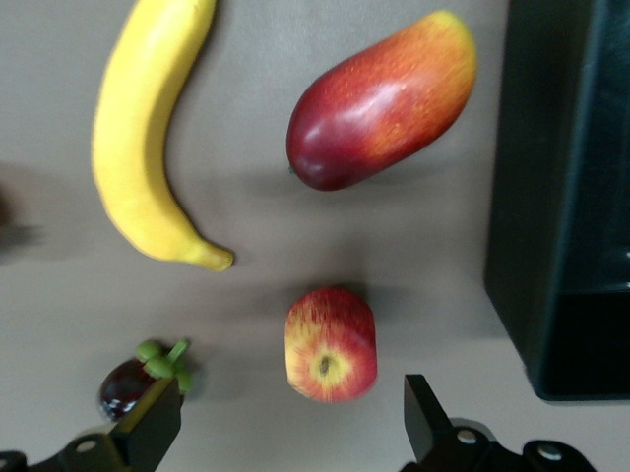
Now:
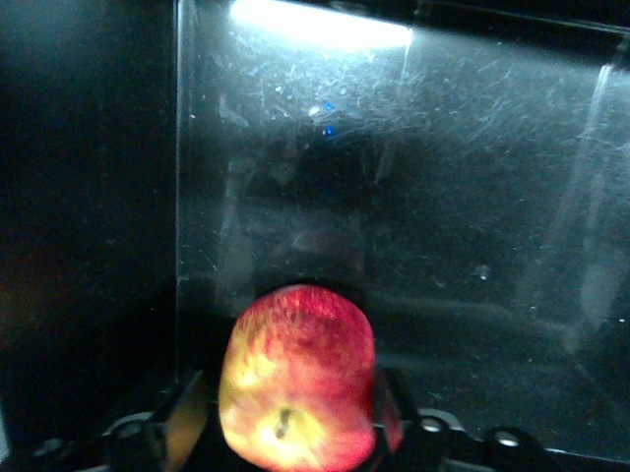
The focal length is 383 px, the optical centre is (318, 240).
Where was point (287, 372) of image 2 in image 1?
moved
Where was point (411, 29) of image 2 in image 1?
out of view
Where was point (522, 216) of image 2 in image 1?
out of view
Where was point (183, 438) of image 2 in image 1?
on the gripper
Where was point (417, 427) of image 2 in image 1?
on the gripper
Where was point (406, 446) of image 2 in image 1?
on the gripper
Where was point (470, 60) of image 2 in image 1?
out of view
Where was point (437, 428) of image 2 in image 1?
on the gripper
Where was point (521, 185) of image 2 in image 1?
out of view
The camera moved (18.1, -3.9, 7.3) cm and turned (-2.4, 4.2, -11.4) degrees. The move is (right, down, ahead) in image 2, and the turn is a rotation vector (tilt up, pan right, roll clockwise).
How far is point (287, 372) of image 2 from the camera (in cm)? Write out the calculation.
In image 1: it moved, so can't triangulate
Estimated depth: about 13.5 cm
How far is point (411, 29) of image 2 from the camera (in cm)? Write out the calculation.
In image 1: out of view, so can't triangulate
Estimated depth: about 14.8 cm
